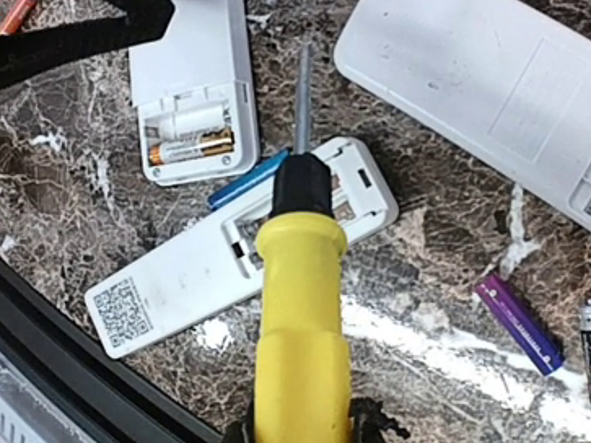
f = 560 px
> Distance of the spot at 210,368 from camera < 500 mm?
Yes
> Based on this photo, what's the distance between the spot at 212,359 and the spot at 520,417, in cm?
13.4 cm
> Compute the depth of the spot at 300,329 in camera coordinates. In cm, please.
9.6 cm
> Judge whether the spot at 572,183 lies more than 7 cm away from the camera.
Yes
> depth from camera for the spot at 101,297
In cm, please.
24.0 cm
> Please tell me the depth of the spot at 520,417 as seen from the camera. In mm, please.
191 mm
